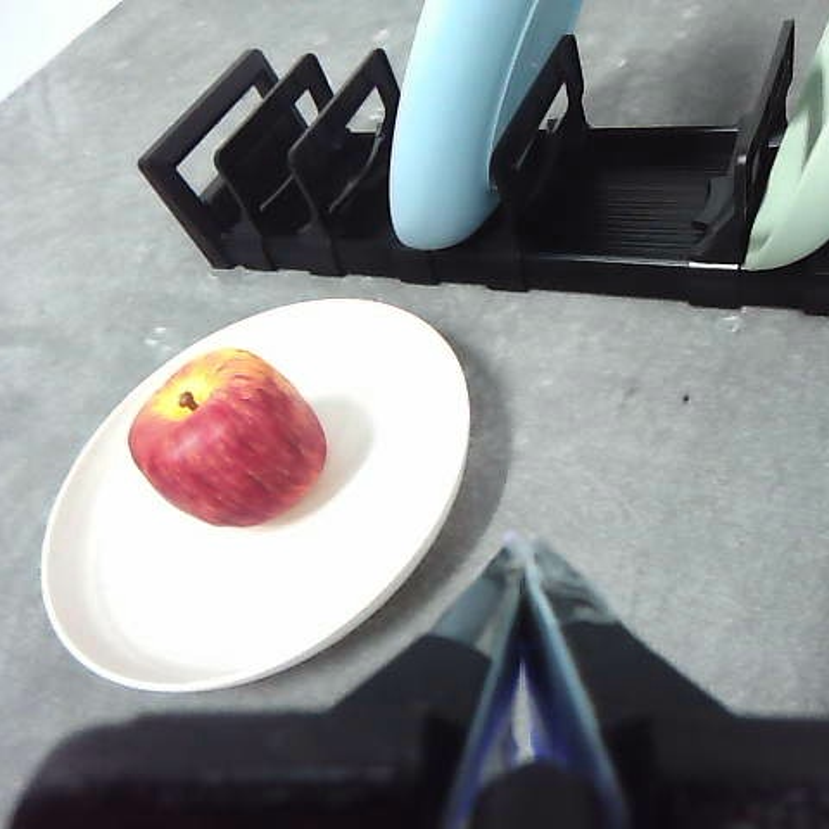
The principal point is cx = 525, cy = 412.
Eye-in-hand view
Taking the camera as the origin, where is the apple? Express it as x, y, z in centimetres along x right, y down, z forward. Answer: (-11.6, 1.1, 30.6)
